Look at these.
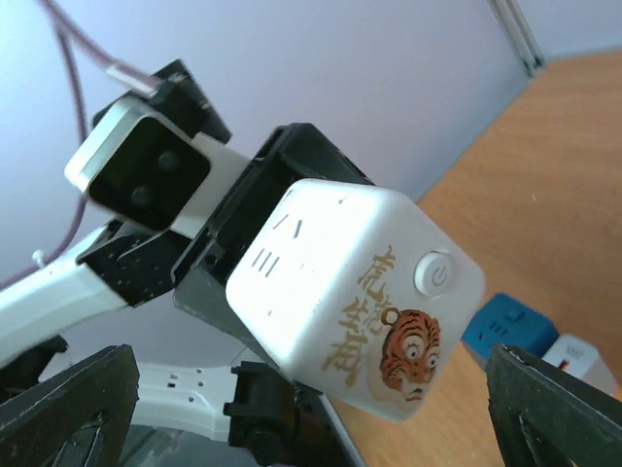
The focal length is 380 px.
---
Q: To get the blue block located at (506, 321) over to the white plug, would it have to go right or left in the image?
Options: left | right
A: left
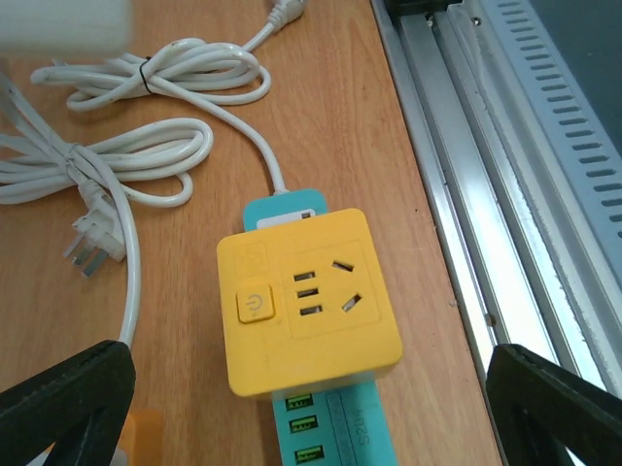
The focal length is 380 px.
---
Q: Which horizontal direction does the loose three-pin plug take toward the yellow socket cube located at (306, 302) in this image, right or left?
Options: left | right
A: right
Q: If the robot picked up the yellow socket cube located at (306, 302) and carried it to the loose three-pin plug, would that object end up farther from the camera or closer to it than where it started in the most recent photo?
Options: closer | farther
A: farther
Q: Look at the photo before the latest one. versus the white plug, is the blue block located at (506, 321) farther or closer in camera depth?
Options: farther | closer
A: farther
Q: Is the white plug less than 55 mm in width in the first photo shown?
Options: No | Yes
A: No
